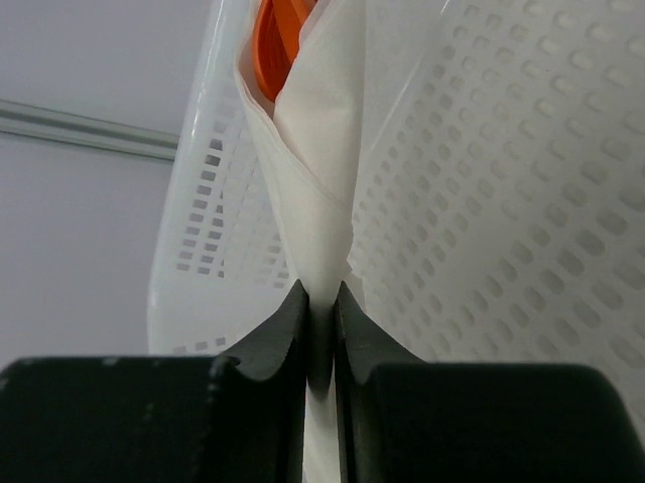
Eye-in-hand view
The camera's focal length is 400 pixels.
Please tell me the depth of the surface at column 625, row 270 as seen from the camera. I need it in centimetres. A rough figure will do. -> About 13 cm from the camera.
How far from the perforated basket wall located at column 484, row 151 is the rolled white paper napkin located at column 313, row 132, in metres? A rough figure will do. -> 0.10 m or so.
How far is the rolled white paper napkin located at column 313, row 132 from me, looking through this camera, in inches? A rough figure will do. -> I'd say 5 in.
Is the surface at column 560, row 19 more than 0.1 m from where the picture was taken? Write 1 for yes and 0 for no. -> 1
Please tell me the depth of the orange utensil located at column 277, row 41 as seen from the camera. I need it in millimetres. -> 133 mm, roughly.
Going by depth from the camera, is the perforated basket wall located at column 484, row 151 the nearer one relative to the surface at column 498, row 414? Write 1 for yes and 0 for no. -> 0
